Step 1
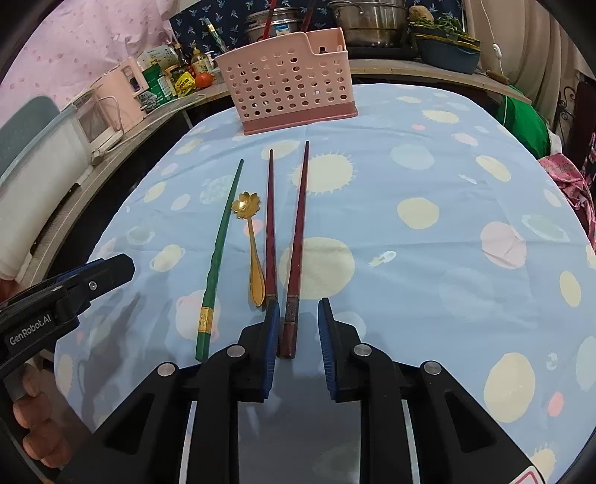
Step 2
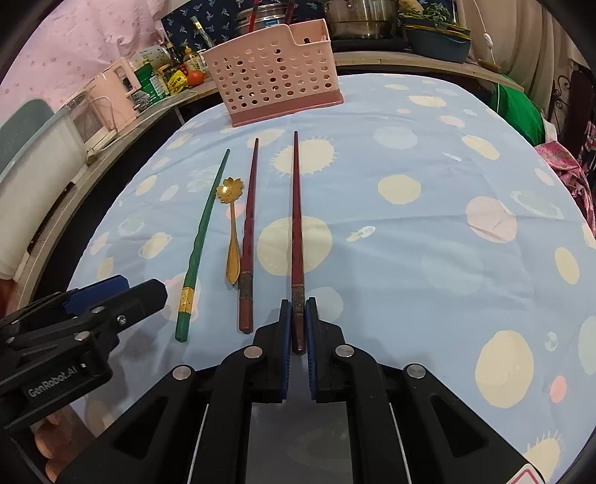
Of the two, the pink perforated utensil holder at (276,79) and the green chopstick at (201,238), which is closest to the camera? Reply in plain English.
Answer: The green chopstick is closer to the camera.
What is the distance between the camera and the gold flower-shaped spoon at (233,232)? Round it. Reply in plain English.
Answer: About 0.18 meters.
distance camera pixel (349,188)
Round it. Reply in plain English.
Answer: It's 0.18 meters away.
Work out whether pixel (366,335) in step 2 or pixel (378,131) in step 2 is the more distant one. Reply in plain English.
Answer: Pixel (378,131) in step 2 is farther.
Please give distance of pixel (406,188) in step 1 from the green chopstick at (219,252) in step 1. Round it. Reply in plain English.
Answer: Looks like 0.17 meters.
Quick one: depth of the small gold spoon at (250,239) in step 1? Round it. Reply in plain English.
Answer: Roughly 0.19 meters from the viewpoint.
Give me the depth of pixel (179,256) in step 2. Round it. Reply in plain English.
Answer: Maybe 0.18 meters.
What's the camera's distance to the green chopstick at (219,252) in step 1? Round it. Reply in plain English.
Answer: 0.19 meters.
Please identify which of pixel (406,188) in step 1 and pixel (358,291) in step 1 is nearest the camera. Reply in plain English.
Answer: Going with pixel (358,291) in step 1.
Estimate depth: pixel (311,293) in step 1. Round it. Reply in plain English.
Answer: About 0.15 meters.
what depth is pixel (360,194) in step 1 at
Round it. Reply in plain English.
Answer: Approximately 0.19 meters.
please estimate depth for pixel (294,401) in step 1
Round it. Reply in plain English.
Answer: Roughly 0.11 meters.
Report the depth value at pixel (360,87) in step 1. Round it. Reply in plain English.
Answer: It's about 0.40 meters away.
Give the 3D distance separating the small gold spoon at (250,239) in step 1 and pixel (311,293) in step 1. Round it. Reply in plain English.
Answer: Just about 0.07 meters.
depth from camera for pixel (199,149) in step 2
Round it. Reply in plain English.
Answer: The camera is 0.31 meters from pixel (199,149) in step 2.
